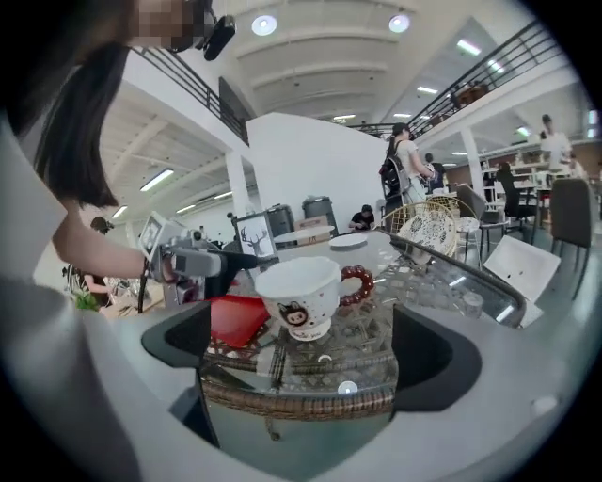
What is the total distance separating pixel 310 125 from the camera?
288.0 cm

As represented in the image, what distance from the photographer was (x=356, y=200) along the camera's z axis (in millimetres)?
3025

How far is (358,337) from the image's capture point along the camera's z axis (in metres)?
0.151

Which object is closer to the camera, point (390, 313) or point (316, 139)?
point (390, 313)

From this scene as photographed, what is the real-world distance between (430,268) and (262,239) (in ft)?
1.809

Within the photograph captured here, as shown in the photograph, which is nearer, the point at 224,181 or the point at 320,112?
the point at 224,181

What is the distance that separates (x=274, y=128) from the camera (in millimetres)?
2965

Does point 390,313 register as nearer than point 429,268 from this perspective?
Yes

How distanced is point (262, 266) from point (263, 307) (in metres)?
0.272

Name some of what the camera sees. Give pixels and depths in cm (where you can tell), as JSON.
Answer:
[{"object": "red tray", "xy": [235, 318], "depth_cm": 24.0}, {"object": "cup", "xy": [302, 294]}]

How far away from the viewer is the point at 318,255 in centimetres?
50.3

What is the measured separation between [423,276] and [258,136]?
13.234 feet

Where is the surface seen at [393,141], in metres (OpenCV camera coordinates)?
(0.931, -0.942, 1.091)

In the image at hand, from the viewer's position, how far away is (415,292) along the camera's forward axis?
19.0cm

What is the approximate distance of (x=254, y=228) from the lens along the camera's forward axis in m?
0.584

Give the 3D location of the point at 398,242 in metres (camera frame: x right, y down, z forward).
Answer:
(0.318, 0.016, 0.402)

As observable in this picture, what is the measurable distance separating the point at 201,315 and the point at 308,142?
3.658 metres

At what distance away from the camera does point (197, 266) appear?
0.494 ft
